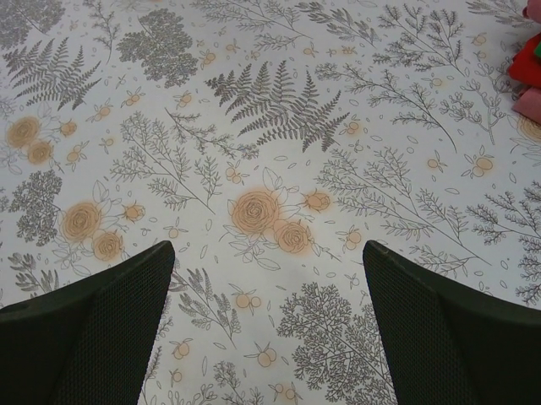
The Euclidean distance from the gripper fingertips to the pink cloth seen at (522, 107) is 28.2 centimeters.
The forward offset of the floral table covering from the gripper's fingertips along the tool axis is 17.9 centimeters.
